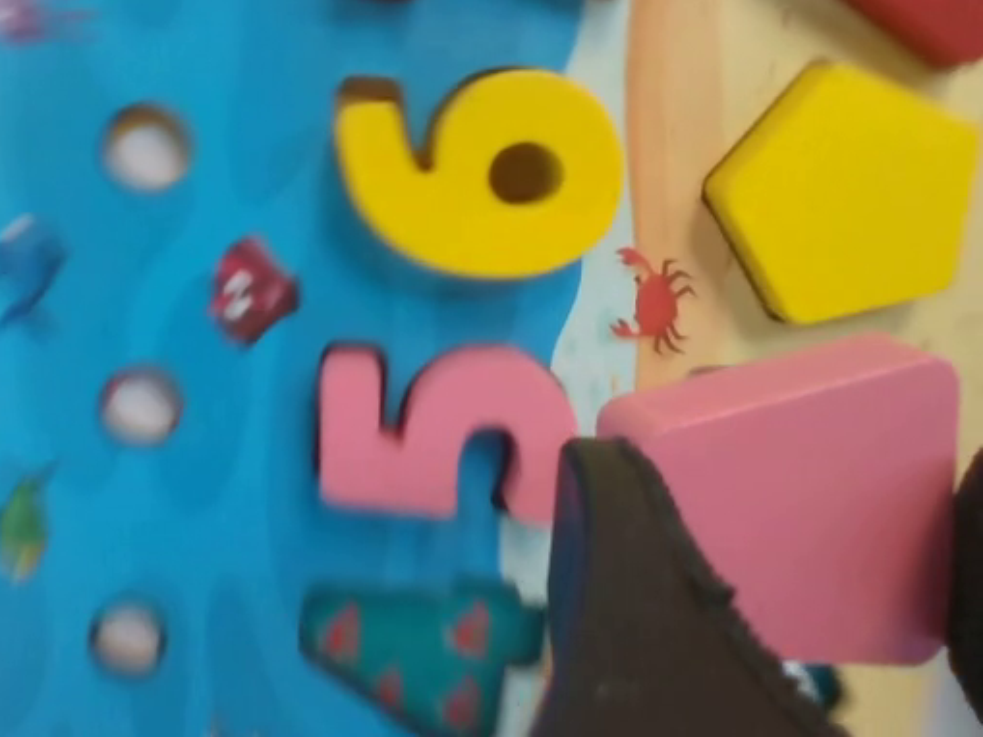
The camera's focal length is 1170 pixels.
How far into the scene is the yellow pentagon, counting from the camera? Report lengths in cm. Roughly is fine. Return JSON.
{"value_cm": 16}
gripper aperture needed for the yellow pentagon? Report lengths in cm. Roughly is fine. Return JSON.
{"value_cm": 3}
